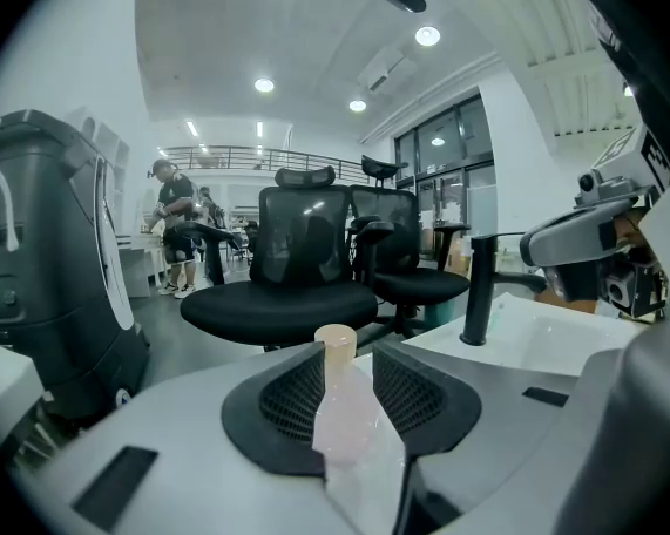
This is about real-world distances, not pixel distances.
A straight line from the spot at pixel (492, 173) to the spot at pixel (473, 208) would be 3.0 ft long.
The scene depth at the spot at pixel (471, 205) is 10.9 ft.
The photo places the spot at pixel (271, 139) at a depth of 15.2 ft.
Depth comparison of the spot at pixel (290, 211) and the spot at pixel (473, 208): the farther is the spot at pixel (473, 208).
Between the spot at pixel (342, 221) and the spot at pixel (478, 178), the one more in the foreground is the spot at pixel (342, 221).
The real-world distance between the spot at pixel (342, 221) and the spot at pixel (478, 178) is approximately 13.9 ft.
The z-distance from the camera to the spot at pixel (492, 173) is 8.9 ft.
